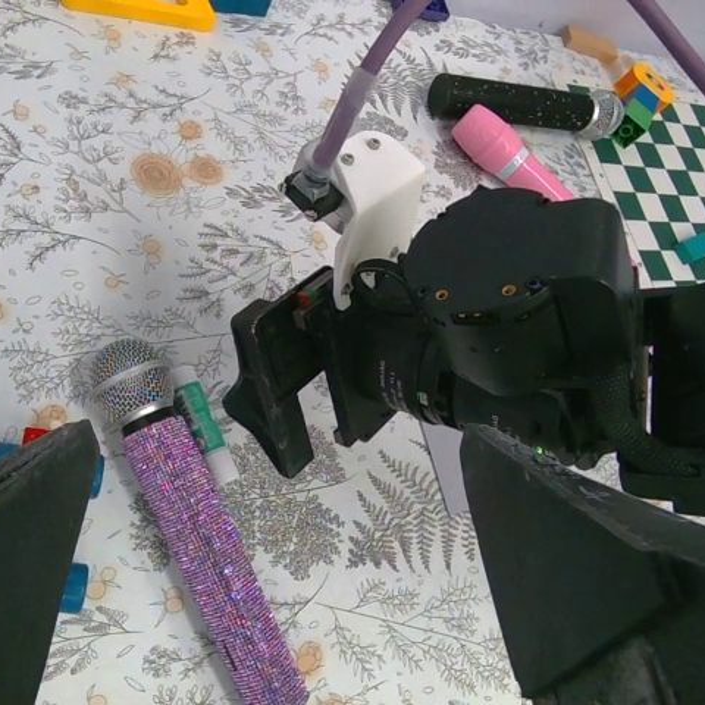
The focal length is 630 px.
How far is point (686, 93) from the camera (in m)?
0.835
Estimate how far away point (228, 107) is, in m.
0.539
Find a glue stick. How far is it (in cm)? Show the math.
Position in the image: (190, 392)
Edges: (177, 367), (225, 482)
Size in pixels = √((225 − 177)² + (482 − 367)²) = 125 px
True size ≈ 8.2 cm
Depth = focal length × true size / size in pixels = 630 × 8.2 / 125 = 41.3 cm
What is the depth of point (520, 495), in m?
0.111
